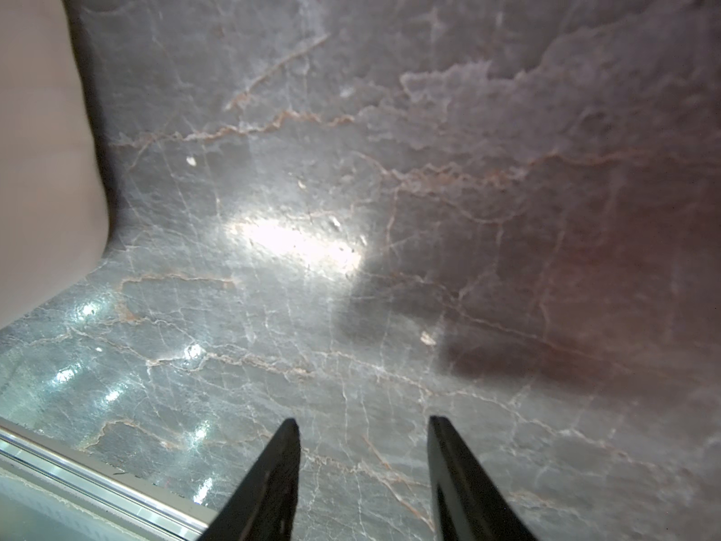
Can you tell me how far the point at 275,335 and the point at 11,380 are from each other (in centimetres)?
22.1

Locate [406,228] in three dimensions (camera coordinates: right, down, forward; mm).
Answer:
(14, -12, 90)

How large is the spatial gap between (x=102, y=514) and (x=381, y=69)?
1.275ft

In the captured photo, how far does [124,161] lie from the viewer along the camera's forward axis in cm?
10.5

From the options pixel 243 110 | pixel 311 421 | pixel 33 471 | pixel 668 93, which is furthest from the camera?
pixel 33 471

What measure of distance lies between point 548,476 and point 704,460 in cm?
4.7

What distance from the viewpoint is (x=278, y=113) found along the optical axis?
0.085 metres

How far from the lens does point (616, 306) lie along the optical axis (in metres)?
0.084

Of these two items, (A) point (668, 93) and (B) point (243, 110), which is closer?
(A) point (668, 93)

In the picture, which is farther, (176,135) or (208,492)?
(208,492)

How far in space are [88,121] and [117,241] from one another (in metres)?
0.044

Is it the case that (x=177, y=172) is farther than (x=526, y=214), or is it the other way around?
(x=177, y=172)

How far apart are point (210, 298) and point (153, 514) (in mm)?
232

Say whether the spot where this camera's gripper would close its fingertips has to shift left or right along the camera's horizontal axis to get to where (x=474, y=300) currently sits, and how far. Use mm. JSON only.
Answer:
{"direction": "right", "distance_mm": 34}

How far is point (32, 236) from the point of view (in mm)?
86

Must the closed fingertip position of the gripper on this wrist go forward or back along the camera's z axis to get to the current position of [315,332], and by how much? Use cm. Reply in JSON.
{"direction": "forward", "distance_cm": 2.1}

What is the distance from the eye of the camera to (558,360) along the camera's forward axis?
95mm

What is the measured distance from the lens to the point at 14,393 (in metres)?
0.213

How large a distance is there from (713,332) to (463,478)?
0.253 feet

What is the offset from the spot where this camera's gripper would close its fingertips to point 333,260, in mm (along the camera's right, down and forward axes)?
(-11, -53, 5)

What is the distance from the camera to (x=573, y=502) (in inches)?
4.74

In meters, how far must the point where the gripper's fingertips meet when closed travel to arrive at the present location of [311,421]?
0.054

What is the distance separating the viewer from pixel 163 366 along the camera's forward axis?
0.153 m

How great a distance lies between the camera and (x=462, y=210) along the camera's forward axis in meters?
0.083

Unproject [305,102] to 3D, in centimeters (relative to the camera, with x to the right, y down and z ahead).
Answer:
(-1.5, -4.2, 8.2)

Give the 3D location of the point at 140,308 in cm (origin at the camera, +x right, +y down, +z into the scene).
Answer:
(-9.9, 1.6, 13.8)

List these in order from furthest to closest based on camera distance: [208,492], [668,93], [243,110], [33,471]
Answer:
[33,471]
[208,492]
[243,110]
[668,93]
